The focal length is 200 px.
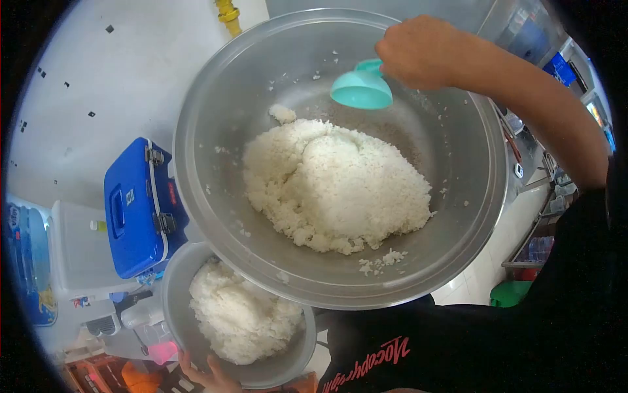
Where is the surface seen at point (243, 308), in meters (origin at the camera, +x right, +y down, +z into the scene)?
(-0.139, 0.210, 0.338)

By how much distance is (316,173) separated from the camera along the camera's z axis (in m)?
0.327

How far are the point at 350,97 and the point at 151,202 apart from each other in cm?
43.6

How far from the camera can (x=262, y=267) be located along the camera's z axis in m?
0.196

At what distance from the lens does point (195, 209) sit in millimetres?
208

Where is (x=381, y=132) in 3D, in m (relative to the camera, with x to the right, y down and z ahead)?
(0.157, -0.160, 0.429)

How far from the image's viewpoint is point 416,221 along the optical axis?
327 millimetres

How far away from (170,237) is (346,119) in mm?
472

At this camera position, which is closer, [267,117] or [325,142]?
[325,142]

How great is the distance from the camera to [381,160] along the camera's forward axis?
318 millimetres

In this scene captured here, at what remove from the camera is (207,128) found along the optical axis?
0.896ft

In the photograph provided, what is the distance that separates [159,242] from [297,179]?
309 mm

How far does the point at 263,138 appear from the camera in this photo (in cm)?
35.6

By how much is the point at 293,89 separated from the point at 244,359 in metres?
0.656

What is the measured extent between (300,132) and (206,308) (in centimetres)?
41.1

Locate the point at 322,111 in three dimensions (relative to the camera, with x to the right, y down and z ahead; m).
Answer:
(0.019, -0.216, 0.445)

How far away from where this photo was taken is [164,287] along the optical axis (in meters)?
0.330

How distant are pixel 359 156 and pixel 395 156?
2.56 inches

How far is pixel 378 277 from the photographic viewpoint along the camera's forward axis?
0.205m
